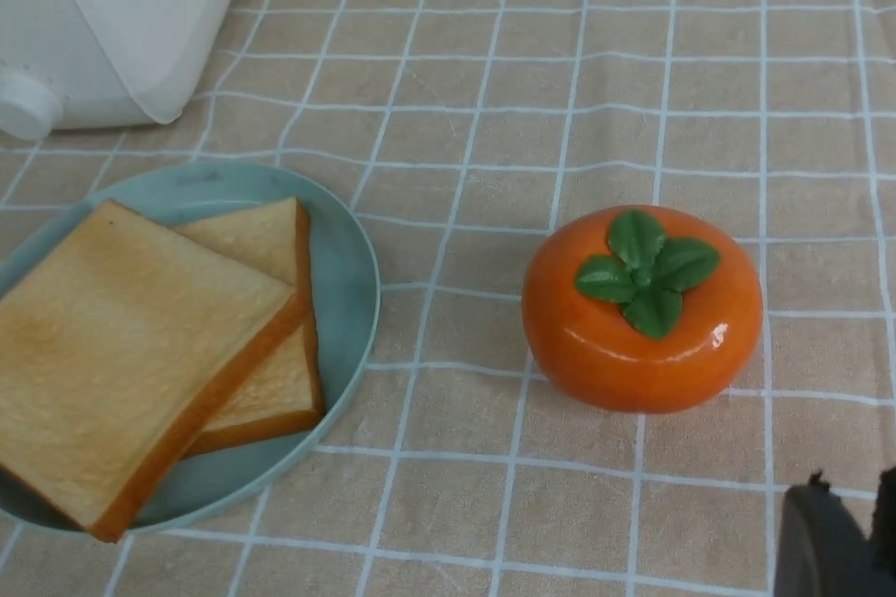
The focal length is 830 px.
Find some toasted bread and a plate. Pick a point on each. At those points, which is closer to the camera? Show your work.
Toasted bread: at (79, 385), depth ≈ 31.7 cm
Plate: at (184, 193), depth ≈ 40.6 cm
Compare the depths: 31.7 < 40.6
Answer: toasted bread
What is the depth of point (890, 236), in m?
0.362
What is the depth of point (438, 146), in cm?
42.2
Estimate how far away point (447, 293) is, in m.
0.367
